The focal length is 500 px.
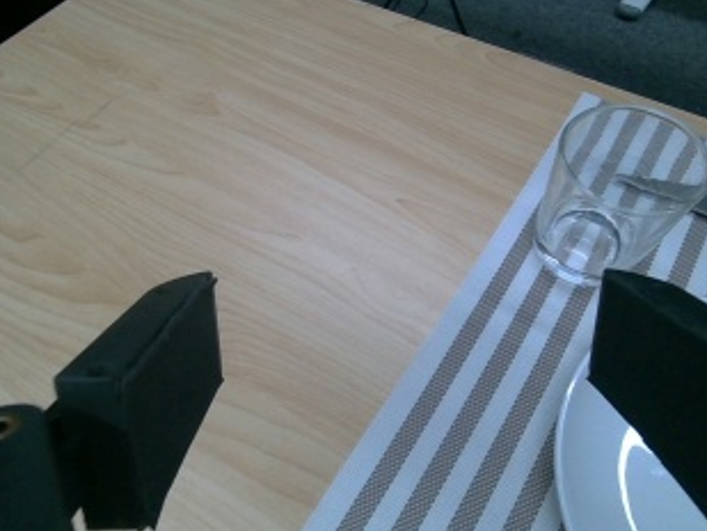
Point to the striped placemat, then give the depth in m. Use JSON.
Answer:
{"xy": [474, 390], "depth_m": 0.279}

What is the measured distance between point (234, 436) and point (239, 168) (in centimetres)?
19.5

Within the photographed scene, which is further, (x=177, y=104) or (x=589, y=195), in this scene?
(x=177, y=104)

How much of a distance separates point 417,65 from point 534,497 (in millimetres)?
334

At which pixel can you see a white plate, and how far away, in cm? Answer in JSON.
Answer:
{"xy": [596, 468], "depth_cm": 24.7}

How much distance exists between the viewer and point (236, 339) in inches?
12.08

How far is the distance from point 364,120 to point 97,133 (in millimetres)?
219

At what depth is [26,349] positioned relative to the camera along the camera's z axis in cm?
31.6

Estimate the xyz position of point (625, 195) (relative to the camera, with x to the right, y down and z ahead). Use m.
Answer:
(0.171, -0.044, 0.308)

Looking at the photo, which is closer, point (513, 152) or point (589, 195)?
point (589, 195)

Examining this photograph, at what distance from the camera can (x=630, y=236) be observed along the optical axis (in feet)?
0.812

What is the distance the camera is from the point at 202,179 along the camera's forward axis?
37.3 cm

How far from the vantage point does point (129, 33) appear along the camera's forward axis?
472 millimetres

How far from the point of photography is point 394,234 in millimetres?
336

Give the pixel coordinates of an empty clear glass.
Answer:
(616, 195)

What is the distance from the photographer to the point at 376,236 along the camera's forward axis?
1.100ft

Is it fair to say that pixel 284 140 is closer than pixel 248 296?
No

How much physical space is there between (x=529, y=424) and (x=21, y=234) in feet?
1.196

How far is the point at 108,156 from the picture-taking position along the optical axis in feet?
1.290

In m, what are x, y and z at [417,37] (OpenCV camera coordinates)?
(0.056, -0.201, 0.434)
